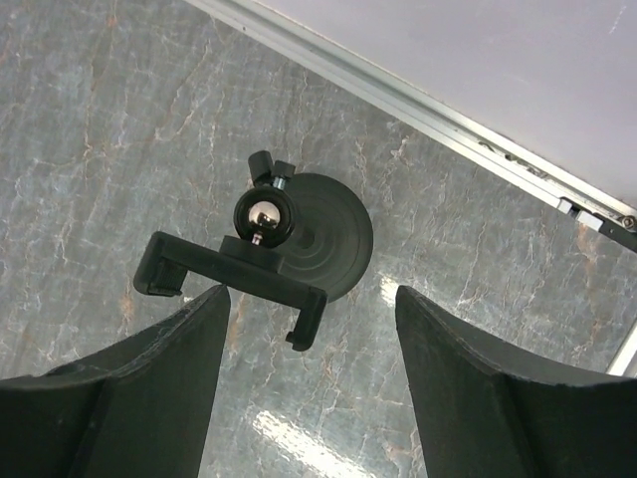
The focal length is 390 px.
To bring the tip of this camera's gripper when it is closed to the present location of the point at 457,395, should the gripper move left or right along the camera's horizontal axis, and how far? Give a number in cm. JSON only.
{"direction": "right", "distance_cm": 3.3}

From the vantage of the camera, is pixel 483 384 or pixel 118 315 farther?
pixel 118 315

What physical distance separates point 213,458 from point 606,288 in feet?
1.17

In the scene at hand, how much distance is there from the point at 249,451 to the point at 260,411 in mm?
34

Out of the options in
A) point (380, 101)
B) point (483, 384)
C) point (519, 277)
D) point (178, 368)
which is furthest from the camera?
point (380, 101)

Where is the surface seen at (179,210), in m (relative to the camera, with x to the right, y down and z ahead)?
(-0.123, -0.026, 0.349)

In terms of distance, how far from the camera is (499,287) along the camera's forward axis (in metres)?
0.32

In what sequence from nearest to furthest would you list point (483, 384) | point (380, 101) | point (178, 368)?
point (483, 384)
point (178, 368)
point (380, 101)

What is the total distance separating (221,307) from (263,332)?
0.20 m

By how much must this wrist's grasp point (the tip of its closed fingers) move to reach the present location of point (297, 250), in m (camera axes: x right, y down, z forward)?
(-0.014, -0.012, 0.172)

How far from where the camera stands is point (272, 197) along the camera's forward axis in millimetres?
167

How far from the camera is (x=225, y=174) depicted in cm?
34.8

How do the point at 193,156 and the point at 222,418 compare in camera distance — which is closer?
the point at 222,418

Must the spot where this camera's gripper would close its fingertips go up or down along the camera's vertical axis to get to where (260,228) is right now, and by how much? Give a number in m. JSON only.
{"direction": "up", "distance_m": 0.026}

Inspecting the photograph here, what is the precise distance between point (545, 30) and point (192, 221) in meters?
0.29

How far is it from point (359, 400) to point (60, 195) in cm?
32.8

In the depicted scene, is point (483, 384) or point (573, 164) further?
point (573, 164)

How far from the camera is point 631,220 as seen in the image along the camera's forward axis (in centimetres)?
32.5

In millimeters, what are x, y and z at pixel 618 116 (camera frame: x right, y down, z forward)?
(203, -83, 259)

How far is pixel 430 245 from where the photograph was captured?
0.33 m

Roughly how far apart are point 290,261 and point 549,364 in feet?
0.83

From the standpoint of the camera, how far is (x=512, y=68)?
0.892 feet

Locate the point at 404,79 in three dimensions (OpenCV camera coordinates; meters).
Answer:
(0.079, -0.144, 0.348)

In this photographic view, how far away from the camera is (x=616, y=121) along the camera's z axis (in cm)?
26.5

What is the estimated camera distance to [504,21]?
0.24m

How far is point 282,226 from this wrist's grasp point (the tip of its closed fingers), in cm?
3.5

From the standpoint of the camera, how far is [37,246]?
357 mm
